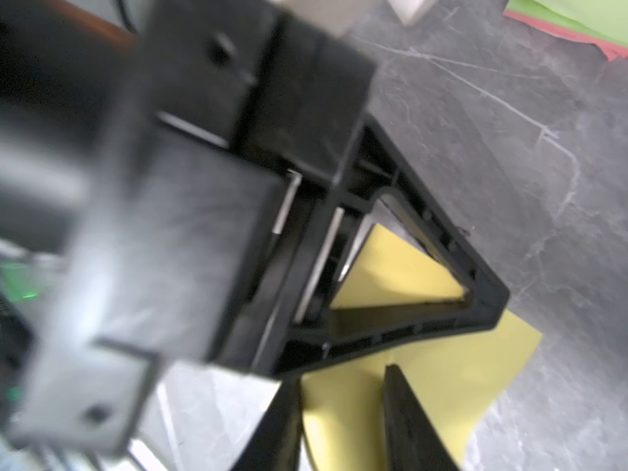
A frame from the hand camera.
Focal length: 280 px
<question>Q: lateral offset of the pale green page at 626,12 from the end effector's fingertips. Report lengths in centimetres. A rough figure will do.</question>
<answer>15 centimetres to the right or so.</answer>
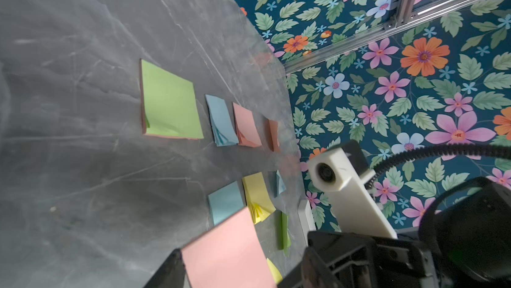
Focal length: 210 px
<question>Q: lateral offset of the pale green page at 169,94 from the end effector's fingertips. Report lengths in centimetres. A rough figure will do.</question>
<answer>9 centimetres to the left or so.</answer>
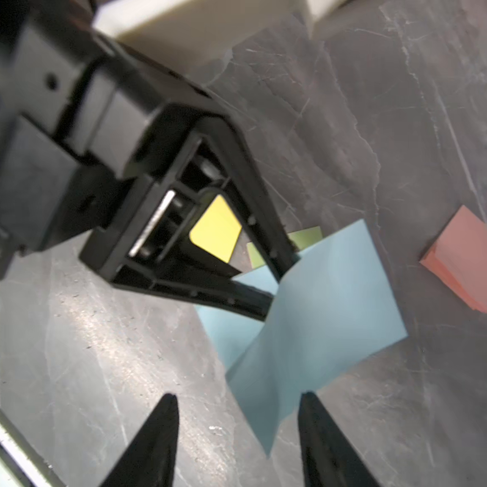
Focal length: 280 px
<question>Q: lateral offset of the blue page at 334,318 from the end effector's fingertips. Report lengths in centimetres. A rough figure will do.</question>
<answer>4 centimetres to the right or so.</answer>
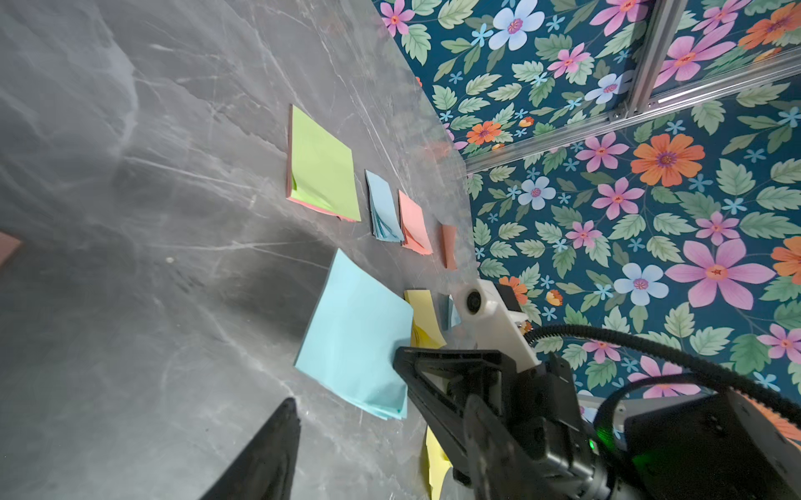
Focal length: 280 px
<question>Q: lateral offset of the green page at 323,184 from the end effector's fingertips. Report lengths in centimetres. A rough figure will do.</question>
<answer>5 centimetres to the left or so.</answer>
